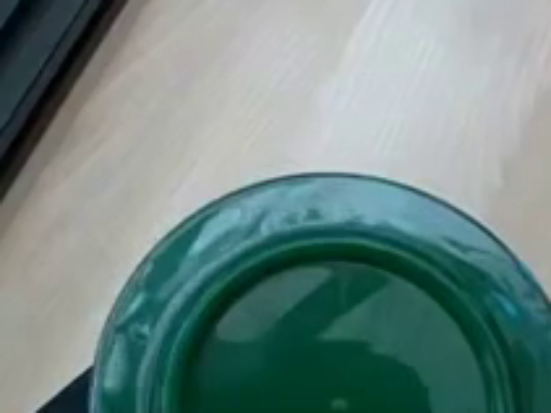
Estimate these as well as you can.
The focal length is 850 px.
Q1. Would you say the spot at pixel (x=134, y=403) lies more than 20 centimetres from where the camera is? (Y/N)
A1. N

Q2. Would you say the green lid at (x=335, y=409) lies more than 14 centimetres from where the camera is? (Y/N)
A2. N

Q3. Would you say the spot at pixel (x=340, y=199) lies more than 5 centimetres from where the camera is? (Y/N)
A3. Y

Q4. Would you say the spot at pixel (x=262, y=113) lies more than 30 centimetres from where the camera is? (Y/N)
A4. N

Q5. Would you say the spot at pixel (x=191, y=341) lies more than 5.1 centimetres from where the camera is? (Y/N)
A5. Y

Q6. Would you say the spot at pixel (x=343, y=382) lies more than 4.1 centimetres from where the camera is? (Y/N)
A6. Y

